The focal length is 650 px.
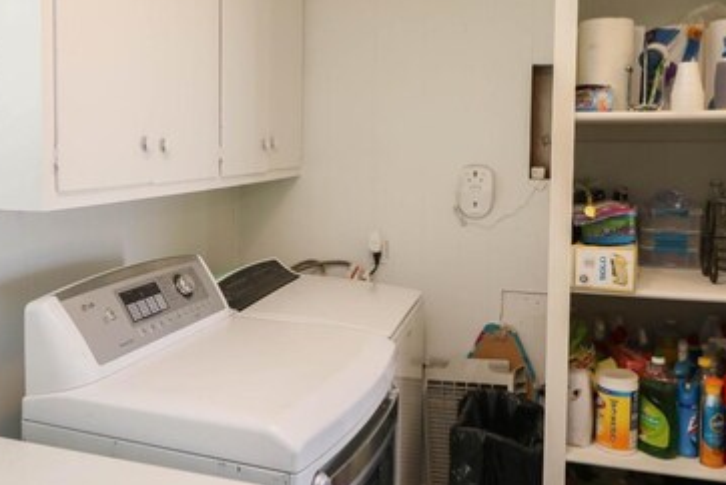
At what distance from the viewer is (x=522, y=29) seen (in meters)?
2.33

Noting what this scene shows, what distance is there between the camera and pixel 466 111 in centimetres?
242

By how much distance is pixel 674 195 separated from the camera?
6.59ft

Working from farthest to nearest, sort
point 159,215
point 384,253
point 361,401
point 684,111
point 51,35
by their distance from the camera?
1. point 384,253
2. point 159,215
3. point 684,111
4. point 361,401
5. point 51,35

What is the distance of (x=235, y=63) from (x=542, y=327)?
144 cm

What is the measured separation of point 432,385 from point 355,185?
2.63 ft

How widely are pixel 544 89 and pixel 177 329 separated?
1.56 meters

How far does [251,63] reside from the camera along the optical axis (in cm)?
207

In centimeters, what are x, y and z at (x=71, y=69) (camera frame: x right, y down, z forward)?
(-58, -35, 124)

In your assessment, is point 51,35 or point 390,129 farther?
point 390,129

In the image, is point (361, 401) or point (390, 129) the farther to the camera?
point (390, 129)

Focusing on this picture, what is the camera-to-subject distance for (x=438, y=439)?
2407 mm

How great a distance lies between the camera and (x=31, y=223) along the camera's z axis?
62.2 inches

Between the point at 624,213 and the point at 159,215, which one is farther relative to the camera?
the point at 159,215

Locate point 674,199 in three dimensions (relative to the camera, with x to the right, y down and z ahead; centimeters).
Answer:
(92, -13, 200)

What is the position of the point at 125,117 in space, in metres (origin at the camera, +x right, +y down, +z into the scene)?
(-0.54, -0.28, 1.43)

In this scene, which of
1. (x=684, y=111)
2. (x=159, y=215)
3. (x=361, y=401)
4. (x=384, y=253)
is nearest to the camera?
(x=361, y=401)

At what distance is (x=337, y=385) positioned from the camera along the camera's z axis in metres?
1.38

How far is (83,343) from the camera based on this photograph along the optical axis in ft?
4.34

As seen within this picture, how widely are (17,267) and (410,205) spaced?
1.42m

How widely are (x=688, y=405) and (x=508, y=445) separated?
0.50 metres

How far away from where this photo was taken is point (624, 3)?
2.20 m

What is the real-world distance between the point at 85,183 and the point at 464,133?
4.91 feet
